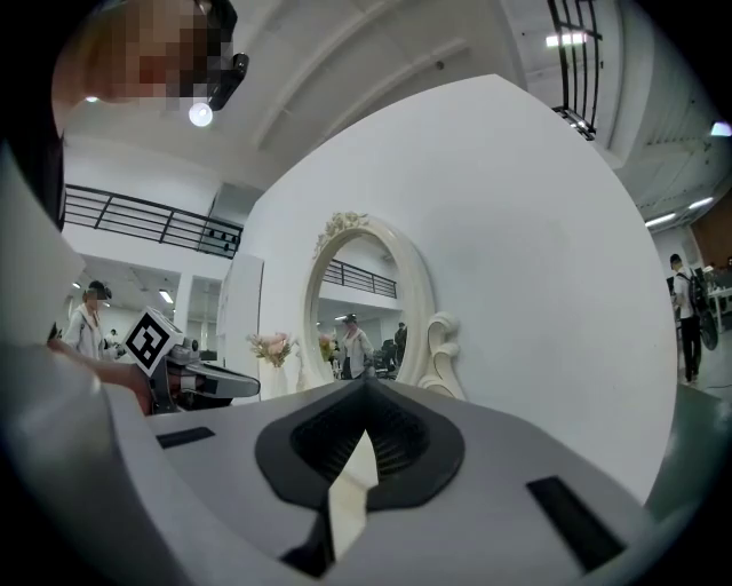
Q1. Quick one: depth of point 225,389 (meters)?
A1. 0.168 meters

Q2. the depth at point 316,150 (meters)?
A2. 1.105 meters

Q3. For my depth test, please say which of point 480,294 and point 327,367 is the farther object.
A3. point 327,367

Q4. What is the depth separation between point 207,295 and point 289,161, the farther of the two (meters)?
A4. 0.648 meters

